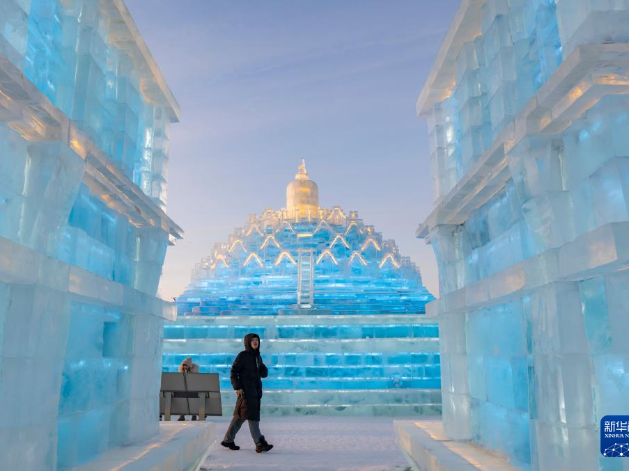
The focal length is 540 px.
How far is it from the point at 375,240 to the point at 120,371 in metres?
13.0

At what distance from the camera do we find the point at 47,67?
431 cm

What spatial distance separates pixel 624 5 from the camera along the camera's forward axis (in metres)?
3.35

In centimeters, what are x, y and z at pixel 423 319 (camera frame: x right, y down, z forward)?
(281, 218, 1394)

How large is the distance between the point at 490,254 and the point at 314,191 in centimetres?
1631

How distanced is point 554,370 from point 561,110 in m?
1.79

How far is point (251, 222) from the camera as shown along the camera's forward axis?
64.9 feet

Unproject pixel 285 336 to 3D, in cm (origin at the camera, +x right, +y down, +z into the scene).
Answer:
(-74, 262, 1388)

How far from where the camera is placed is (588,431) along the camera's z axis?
11.8 feet

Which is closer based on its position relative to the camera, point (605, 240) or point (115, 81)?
point (605, 240)

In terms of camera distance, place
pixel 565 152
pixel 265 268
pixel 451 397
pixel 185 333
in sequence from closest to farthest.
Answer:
pixel 565 152
pixel 451 397
pixel 185 333
pixel 265 268

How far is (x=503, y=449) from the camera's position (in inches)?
206

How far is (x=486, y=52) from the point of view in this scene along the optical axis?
5560mm

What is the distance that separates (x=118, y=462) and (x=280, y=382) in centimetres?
875

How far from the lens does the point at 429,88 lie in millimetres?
7330

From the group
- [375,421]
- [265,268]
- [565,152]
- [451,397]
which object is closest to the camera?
[565,152]

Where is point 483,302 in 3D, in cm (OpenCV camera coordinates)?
(164, 65, 523)

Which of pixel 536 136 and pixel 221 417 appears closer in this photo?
pixel 536 136

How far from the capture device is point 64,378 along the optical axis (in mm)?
4559

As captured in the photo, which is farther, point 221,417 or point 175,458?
point 221,417

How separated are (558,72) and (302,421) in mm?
9588

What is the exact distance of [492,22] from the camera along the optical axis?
208 inches

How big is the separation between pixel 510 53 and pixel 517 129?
1.26 m
